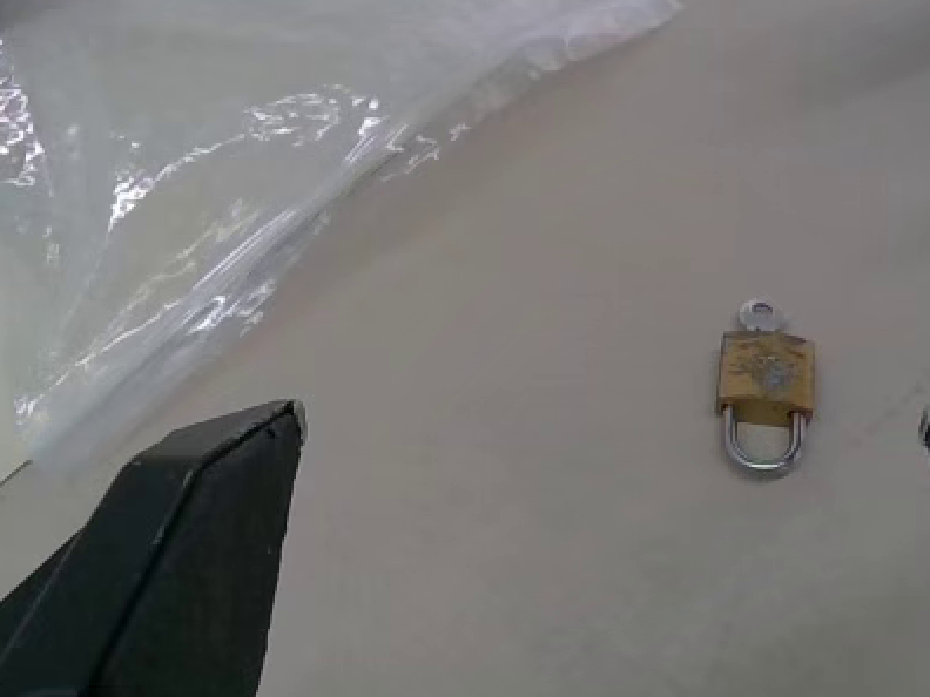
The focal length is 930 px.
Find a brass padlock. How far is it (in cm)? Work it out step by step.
Location: (766, 371)
Endpoints: (719, 388), (813, 388)
Span in the image = 813 − 719 = 94 px
Actual span ≈ 2.2 cm
Distance from the camera = focal length × actual span / span in the image = 930 × 2.2 / 94 = 21.8 cm
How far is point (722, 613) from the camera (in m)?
0.196
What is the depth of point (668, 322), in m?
0.249
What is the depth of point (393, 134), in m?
0.290
